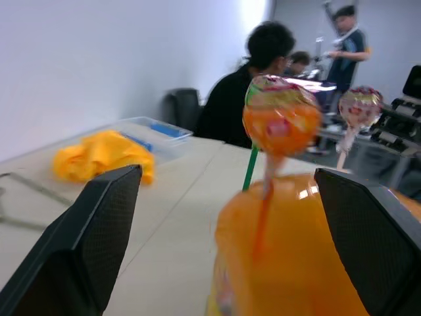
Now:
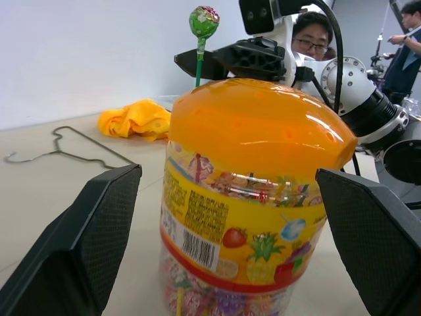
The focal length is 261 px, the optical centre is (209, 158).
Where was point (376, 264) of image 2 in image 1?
on the gripper
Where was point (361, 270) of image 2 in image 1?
on the gripper
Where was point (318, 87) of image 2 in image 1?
hidden
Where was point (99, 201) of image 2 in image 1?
on the gripper
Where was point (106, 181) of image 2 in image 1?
on the gripper
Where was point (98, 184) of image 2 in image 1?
on the gripper
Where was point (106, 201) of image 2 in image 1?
on the gripper
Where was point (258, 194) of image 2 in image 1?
out of view
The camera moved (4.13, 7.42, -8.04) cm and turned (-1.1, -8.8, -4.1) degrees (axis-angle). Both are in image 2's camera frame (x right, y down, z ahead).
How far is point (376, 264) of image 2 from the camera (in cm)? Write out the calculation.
Same point in image 1: it moves with the camera, so can't triangulate
Depth: about 6.6 cm
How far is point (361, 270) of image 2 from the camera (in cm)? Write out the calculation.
Same point in image 1: it moves with the camera, so can't triangulate
Depth: about 7.3 cm
